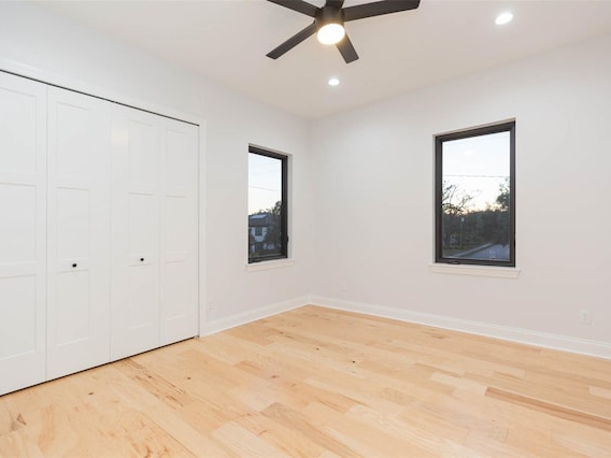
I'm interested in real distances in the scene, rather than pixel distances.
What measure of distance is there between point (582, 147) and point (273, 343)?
341 cm

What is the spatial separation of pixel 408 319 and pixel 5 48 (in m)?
4.41

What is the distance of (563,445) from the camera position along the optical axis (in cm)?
166

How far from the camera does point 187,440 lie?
5.79ft

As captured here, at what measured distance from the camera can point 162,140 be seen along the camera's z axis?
3146mm

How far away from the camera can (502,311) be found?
3258 millimetres

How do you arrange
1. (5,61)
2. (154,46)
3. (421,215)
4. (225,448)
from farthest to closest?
1. (421,215)
2. (154,46)
3. (5,61)
4. (225,448)

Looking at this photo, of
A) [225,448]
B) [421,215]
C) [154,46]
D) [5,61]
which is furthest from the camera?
[421,215]

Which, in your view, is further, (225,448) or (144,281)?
(144,281)

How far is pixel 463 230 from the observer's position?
144 inches

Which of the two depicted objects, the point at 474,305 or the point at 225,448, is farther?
the point at 474,305

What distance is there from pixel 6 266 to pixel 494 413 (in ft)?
11.1

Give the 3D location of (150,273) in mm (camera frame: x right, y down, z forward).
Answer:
(-1467, 421, 3066)

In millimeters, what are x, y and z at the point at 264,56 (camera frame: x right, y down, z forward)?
(-398, -1670, 3114)

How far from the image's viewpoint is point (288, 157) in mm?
4701

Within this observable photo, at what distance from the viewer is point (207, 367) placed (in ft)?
8.84

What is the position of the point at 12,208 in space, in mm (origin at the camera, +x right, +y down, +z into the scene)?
(-2066, -148, 2309)

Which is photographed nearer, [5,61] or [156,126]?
[5,61]

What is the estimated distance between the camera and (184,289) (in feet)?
10.9

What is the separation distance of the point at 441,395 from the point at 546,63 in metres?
3.14

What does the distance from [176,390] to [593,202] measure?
3.78 meters

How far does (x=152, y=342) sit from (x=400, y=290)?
9.22ft

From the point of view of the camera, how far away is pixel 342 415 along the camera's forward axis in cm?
197
